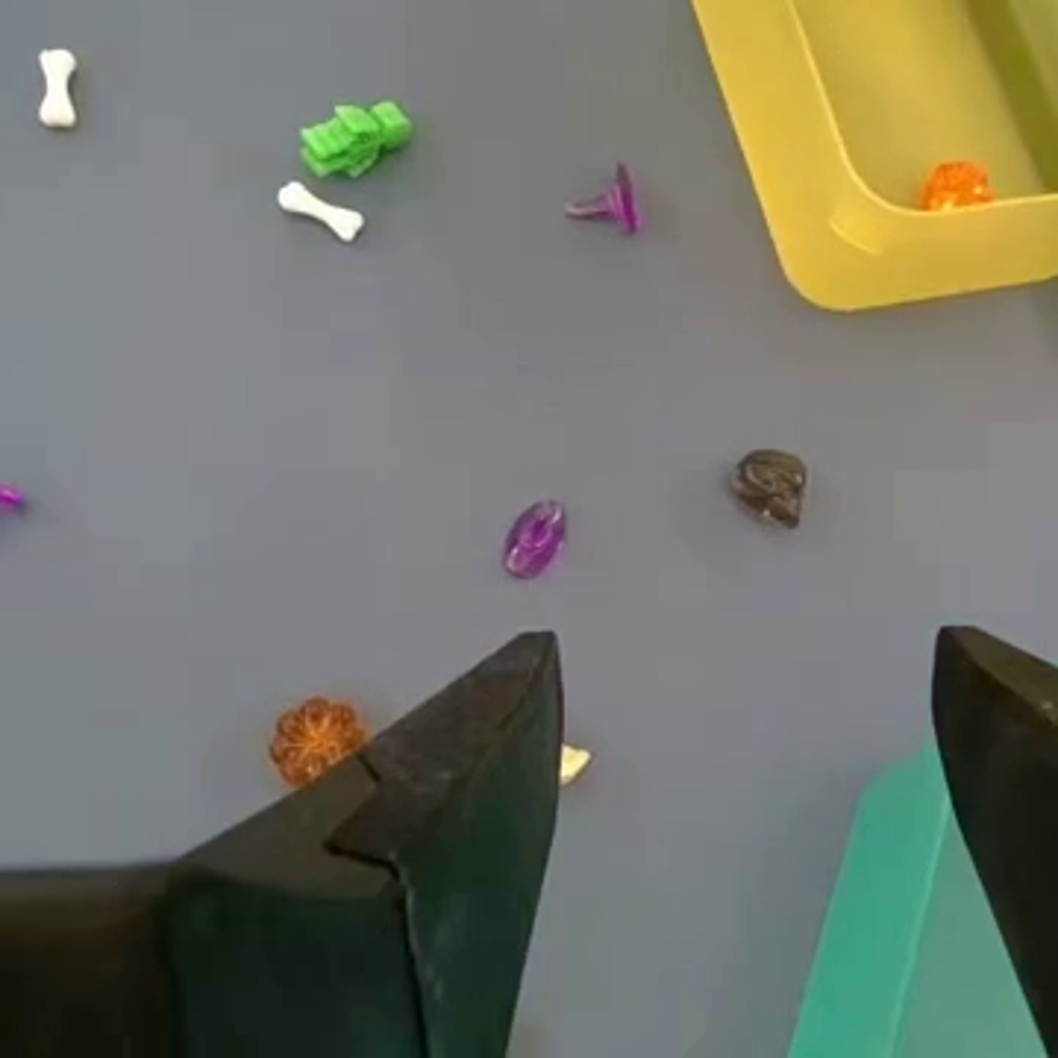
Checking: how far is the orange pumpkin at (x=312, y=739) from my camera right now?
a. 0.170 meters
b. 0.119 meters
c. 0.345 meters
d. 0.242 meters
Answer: d
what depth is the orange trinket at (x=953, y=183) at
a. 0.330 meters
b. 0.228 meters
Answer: a
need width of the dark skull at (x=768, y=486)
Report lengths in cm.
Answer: 2.2 centimeters
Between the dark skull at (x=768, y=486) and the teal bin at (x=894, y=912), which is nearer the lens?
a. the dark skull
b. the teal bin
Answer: b
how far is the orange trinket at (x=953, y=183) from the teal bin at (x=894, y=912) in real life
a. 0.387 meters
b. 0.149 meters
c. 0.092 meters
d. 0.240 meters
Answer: d
